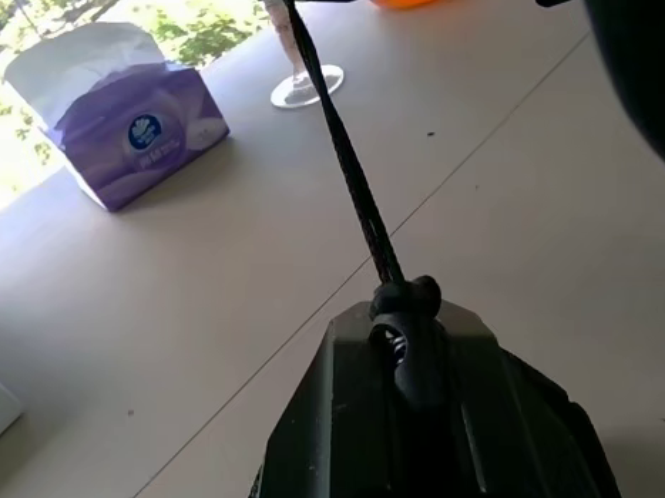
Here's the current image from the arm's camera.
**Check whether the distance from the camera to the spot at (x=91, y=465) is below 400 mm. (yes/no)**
yes

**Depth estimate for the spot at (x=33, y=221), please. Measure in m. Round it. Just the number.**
0.51

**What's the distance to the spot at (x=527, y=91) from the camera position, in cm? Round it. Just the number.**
36

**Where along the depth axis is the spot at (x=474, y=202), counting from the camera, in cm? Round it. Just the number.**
29

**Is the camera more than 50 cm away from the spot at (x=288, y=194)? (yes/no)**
no

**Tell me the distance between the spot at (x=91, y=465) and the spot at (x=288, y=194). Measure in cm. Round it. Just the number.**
20

